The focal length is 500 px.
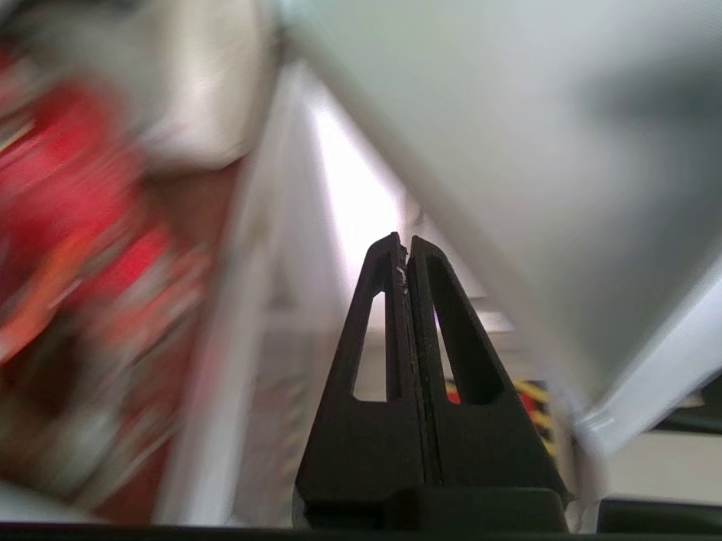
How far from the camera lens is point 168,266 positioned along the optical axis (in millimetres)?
408

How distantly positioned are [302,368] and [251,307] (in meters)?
0.250

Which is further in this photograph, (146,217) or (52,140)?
(146,217)

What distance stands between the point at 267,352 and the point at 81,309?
20.0 centimetres

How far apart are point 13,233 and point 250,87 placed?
34.5cm

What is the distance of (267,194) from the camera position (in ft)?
1.825

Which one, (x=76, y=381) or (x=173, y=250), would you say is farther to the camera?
(x=173, y=250)

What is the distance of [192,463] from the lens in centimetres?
36.0

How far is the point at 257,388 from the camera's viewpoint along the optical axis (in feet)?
1.611

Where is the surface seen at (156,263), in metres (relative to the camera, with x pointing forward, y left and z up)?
(0.389, 0.160, 0.006)

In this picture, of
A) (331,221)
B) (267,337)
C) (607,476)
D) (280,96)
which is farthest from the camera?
(331,221)

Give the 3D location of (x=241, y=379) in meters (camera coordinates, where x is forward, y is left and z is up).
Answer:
(0.444, 0.106, -0.097)

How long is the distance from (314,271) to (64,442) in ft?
1.737

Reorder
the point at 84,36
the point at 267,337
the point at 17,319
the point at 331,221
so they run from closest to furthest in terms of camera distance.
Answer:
the point at 17,319
the point at 84,36
the point at 267,337
the point at 331,221

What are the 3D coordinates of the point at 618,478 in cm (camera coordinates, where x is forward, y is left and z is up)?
(37.8, -19.6, -15.8)

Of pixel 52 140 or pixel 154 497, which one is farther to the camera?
pixel 154 497

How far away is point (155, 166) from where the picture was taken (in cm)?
48.9

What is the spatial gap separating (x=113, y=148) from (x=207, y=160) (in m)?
0.190

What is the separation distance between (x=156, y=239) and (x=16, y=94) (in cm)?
13.5

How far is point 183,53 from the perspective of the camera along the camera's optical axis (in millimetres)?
425

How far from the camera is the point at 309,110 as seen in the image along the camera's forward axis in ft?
2.639

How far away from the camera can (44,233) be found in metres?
0.295

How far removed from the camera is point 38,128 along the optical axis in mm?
276
